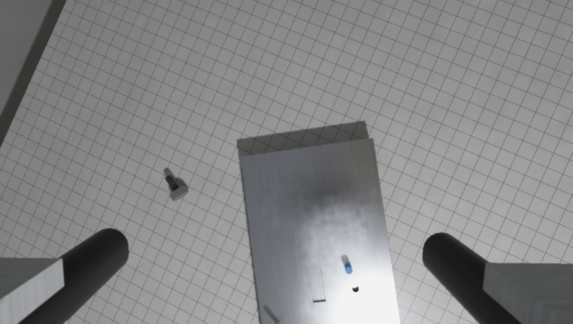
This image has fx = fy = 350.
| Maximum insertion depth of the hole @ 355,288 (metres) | 0.006 metres |
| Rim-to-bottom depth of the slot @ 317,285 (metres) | 0.003 metres |
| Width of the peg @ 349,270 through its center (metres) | 0.007 metres |
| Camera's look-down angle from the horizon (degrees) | 83° |
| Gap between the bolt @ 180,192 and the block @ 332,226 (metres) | 0.067 metres |
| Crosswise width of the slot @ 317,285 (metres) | 0.013 metres |
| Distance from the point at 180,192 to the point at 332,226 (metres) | 0.163 metres |
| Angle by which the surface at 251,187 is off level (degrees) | 0° |
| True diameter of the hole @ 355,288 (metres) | 0.007 metres |
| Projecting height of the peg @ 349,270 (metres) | 0.015 metres |
